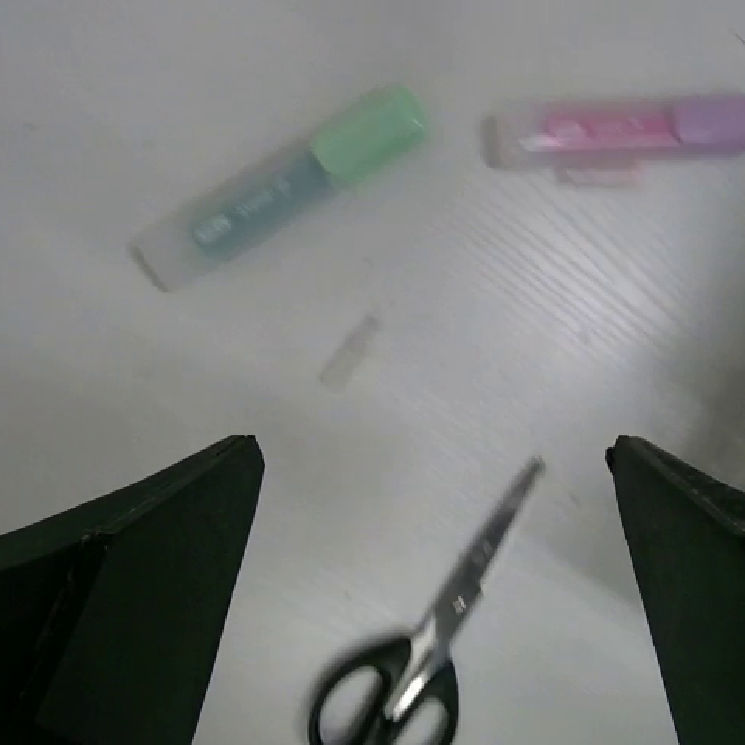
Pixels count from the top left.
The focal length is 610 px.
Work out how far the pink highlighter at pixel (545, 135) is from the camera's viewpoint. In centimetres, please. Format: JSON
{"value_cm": 24.5}

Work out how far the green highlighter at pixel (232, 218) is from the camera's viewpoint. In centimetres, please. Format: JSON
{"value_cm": 22.2}

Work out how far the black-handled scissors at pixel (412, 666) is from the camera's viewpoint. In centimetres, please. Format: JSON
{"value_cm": 26.2}

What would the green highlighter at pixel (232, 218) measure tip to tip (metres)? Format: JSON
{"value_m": 0.122}

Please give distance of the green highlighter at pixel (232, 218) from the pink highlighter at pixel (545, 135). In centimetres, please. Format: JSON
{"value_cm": 12.7}

